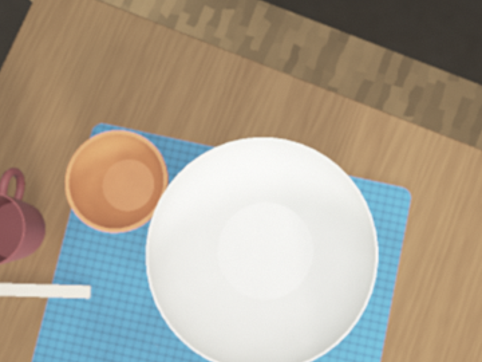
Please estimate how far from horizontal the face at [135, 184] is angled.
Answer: 0 degrees
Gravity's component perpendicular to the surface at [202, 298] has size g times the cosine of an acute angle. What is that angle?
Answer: 49 degrees
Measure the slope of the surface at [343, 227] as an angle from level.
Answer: 53 degrees
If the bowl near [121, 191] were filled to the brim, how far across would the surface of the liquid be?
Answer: 10.7 centimetres
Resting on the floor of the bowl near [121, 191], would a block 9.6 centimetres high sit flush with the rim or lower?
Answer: No
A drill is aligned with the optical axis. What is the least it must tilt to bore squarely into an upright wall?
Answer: 84 degrees
